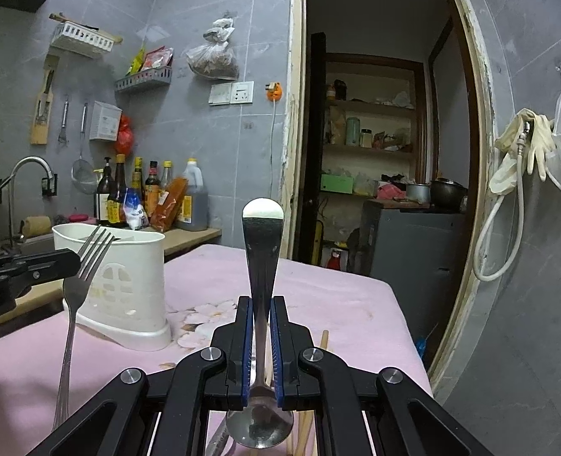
Please identify which of point (x=380, y=180) and point (x=73, y=296) is nearest the camera. Return JSON.
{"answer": "point (x=73, y=296)"}
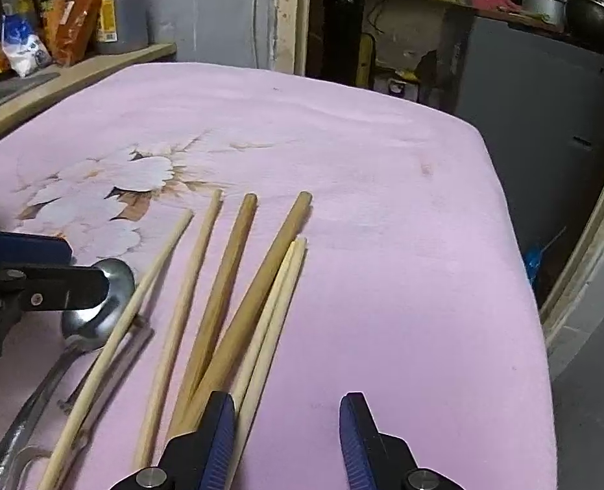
Please identify which of point (x=482, y=209) and point (x=253, y=151) is nearest the camera. Return JSON.
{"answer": "point (x=482, y=209)"}
